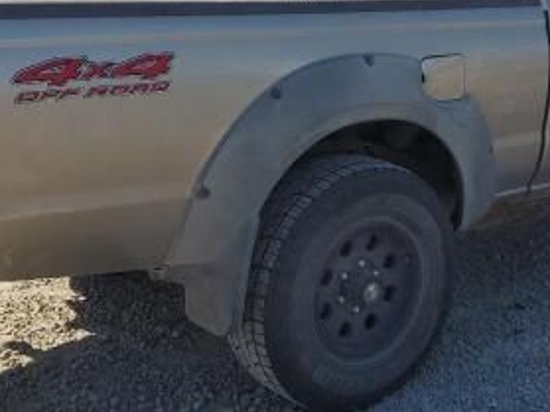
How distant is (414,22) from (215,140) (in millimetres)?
854

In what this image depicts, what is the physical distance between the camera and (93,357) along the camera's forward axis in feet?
12.0

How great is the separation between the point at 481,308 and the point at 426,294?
0.80 metres

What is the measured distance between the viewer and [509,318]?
3.89 meters

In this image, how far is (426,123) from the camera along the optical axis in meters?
3.20

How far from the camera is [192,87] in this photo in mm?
2678

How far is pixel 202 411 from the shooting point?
3268 millimetres

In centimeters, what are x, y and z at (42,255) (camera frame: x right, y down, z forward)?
(-64, 13, 270)

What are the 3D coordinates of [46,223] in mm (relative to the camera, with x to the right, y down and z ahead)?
(-613, 44, 2627)

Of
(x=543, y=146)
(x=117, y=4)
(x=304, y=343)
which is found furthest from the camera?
(x=543, y=146)

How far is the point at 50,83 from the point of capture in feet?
8.11

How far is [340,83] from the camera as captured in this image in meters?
2.95

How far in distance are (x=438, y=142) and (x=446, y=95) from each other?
7.9 inches

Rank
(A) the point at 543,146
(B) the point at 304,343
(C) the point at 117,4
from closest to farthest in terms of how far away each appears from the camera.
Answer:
(C) the point at 117,4 → (B) the point at 304,343 → (A) the point at 543,146

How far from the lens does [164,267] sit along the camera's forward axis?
2.91 metres

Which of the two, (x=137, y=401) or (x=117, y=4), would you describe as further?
(x=137, y=401)

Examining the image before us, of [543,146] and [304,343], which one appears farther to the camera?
[543,146]

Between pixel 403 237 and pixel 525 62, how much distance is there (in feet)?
2.79

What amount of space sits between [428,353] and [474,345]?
283 millimetres

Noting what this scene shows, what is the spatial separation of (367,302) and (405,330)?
0.20 m

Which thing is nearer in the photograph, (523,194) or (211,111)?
(211,111)

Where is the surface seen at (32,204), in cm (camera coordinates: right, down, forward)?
(-64, -1, 257)

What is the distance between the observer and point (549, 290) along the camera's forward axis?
13.7 feet
